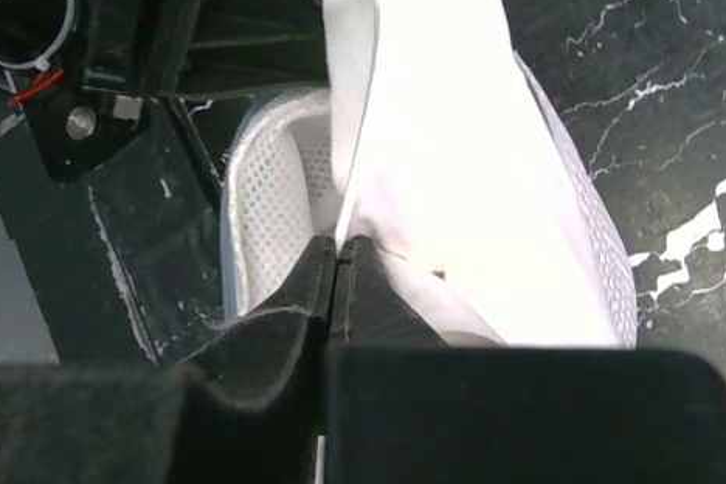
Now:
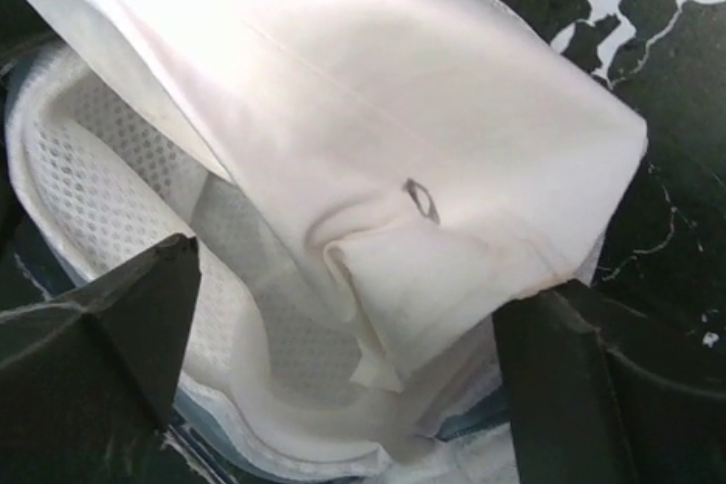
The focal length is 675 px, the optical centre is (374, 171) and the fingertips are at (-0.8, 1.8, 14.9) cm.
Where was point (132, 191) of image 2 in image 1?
[296, 195]
